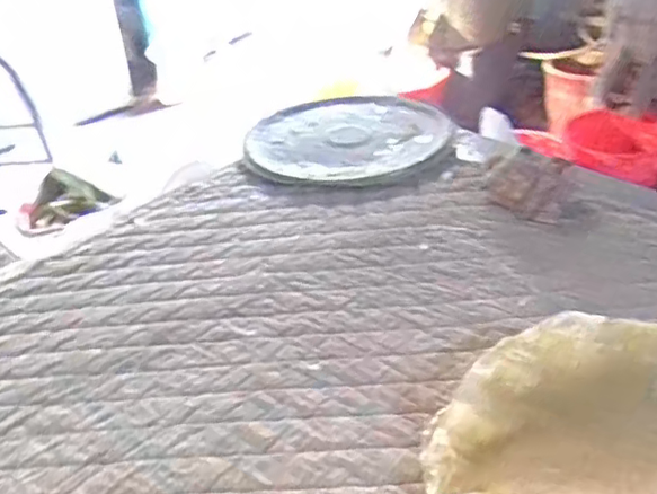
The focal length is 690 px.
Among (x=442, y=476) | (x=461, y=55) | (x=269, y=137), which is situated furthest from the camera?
(x=461, y=55)

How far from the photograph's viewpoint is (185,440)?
709 mm

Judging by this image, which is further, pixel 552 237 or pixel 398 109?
pixel 398 109

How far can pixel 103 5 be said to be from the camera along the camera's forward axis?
2638 millimetres

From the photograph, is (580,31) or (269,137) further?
(580,31)

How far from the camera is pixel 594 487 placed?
60.9 centimetres

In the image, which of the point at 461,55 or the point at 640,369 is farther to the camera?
the point at 461,55

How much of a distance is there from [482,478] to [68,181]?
1393mm

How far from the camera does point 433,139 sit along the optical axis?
3.697 feet

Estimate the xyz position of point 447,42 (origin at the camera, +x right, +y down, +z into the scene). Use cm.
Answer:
(39.9, -68.3, 231.2)

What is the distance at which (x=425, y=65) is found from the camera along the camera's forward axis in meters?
2.417

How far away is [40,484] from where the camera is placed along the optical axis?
2.221ft

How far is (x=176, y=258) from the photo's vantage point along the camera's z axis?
3.106 feet

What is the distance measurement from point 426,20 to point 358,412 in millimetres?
1766

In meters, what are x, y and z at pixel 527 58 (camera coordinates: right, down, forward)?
(0.712, -0.674, 2.479)

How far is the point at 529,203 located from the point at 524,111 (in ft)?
5.308

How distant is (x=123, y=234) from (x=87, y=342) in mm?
221

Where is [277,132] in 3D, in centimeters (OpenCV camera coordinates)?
(-8.9, -20.0, 120.8)

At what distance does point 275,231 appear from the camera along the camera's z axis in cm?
97.2

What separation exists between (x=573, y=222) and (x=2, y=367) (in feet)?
2.456

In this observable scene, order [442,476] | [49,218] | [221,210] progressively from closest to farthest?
[442,476] < [221,210] < [49,218]

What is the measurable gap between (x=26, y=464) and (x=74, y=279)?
0.954 ft

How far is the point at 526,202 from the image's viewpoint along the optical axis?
0.961 m
